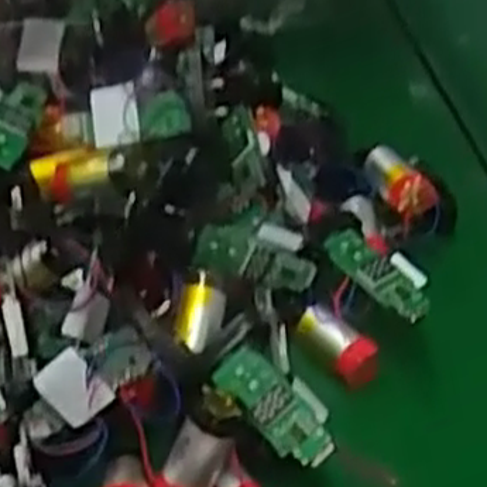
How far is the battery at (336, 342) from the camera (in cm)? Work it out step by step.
Endpoints: (303, 313), (375, 376)
Physical size ≈ 3.2 cm
Size in pixels = √((375 - 303)² + (376 - 313)²) = 96 px
Focal length ≈ 1050 px
Depth = focal length × physical size / size in pixels = 1050 × 3.2 / 96 = 35.0 cm
